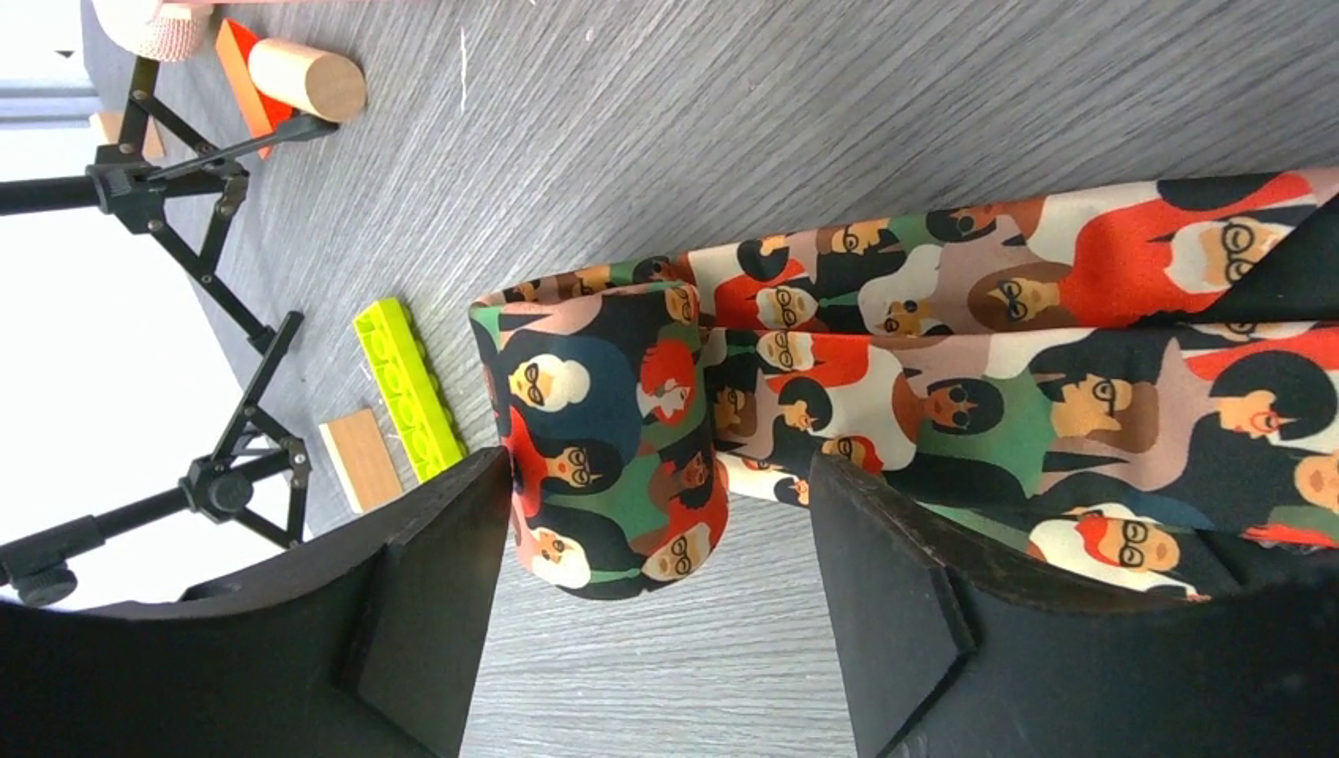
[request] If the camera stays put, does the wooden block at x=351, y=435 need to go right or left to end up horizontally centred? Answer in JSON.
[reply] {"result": "right"}
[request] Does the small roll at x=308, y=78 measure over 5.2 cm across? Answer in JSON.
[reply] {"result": false}
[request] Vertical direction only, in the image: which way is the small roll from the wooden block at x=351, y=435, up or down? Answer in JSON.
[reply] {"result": "up"}
